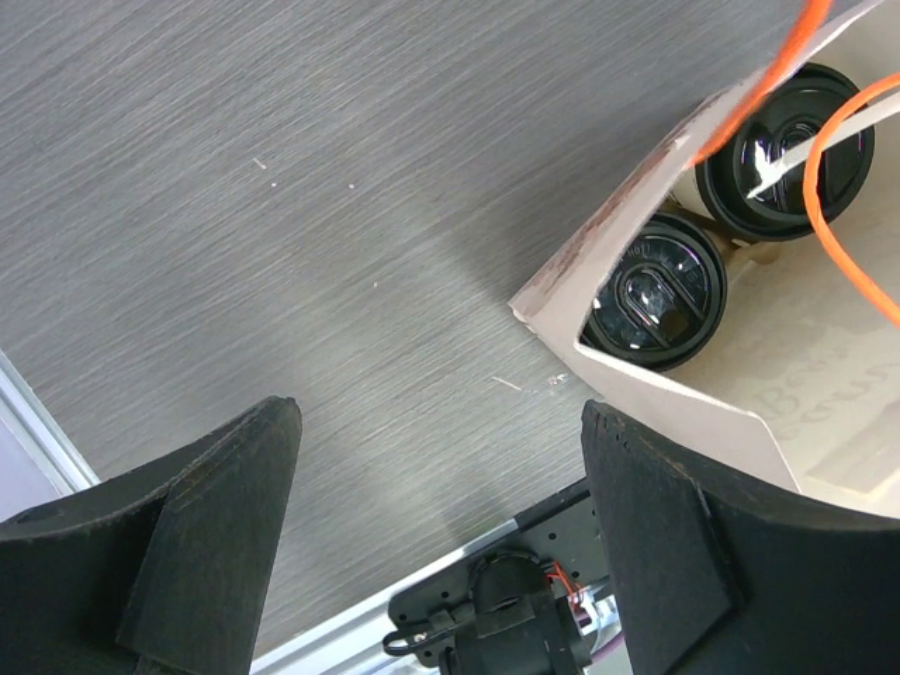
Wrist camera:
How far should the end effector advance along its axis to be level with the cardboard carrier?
3.0 in
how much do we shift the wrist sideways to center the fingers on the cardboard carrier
Right by 7.0 in
